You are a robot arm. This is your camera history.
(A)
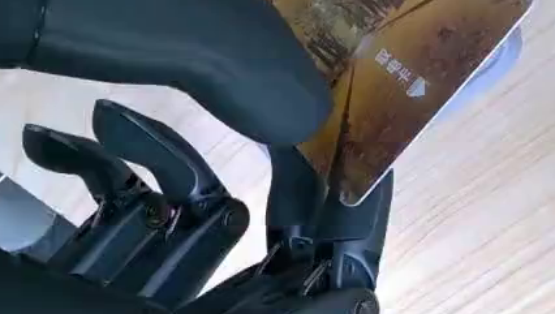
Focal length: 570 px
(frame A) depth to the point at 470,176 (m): 0.214
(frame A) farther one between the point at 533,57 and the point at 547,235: point at 547,235
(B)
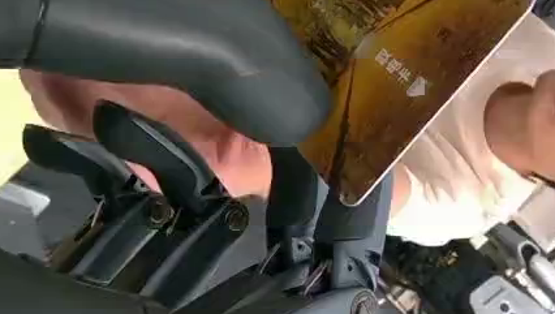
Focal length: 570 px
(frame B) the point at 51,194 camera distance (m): 1.979
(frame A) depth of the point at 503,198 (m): 0.217
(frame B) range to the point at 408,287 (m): 2.049
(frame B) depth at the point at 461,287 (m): 1.909
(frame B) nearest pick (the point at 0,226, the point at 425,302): point at 0,226
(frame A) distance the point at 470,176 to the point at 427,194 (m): 0.018
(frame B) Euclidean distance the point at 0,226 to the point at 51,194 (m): 0.302
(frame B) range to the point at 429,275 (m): 1.990
